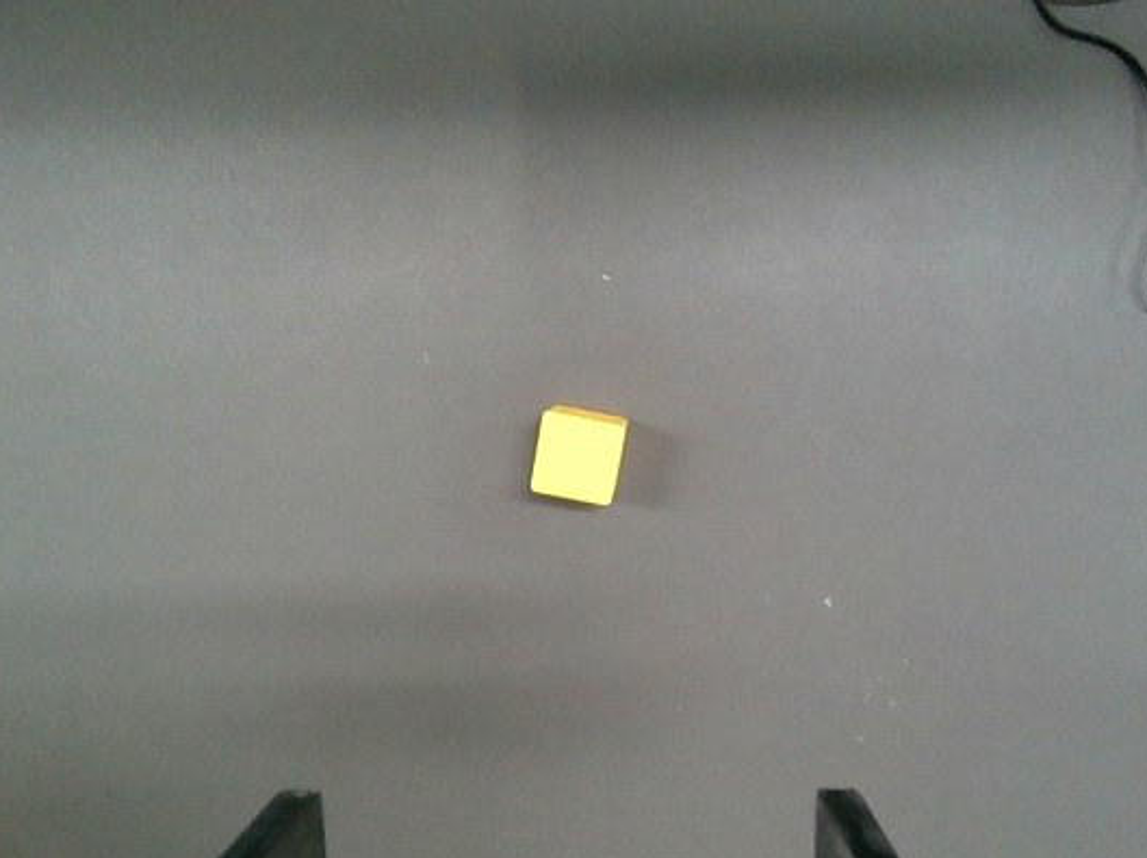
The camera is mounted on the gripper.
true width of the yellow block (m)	0.050
